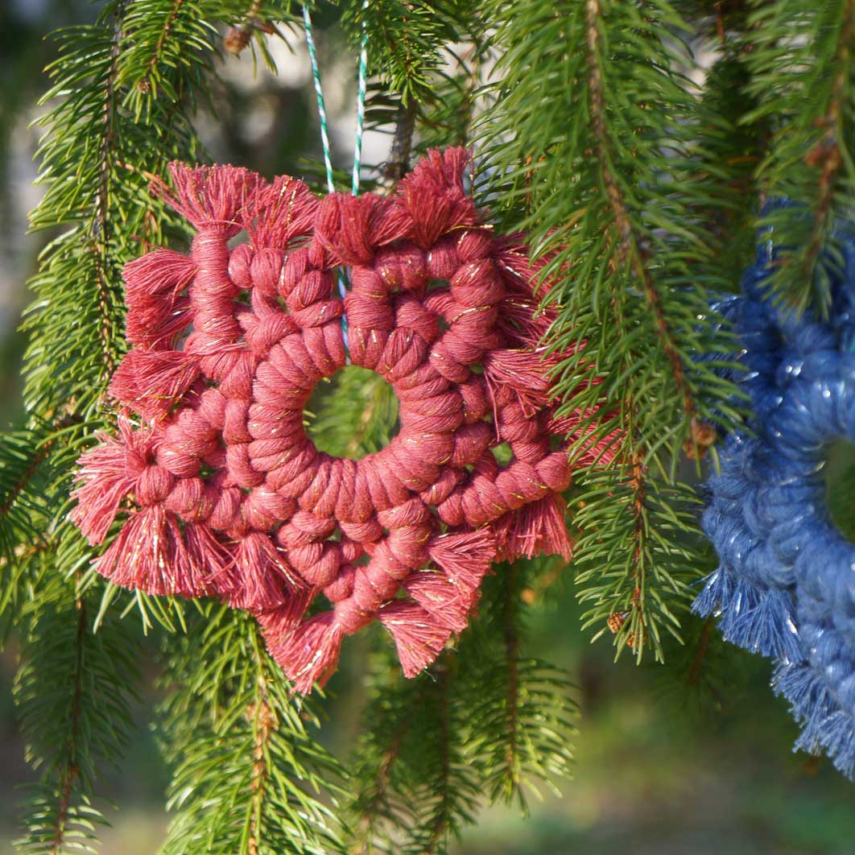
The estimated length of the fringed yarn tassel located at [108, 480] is 2 cm.
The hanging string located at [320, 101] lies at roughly 26 cm from the camera.
